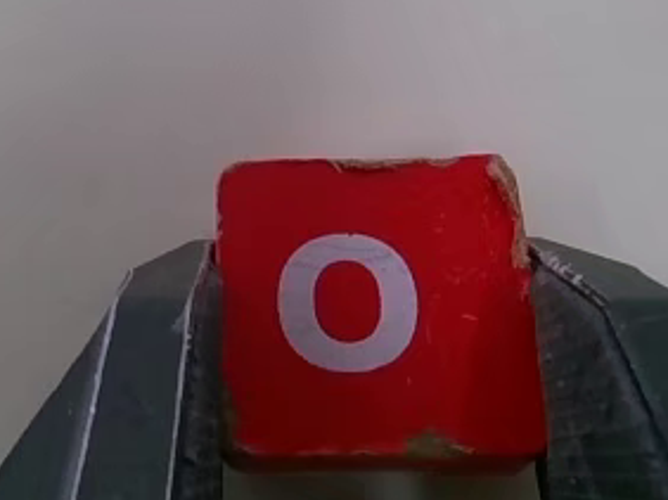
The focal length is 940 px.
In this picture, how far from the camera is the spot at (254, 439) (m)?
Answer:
Its depth is about 0.092 m.
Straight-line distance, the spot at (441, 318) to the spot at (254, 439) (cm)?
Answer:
Roughly 2.2 cm.
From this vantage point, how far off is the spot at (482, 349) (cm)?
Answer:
The spot at (482, 349) sits about 9.5 cm away.
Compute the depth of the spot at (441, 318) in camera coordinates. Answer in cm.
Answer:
9.6 cm.
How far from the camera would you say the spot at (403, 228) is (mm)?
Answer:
Looks like 100 mm.
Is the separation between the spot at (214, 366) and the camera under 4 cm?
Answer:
No.
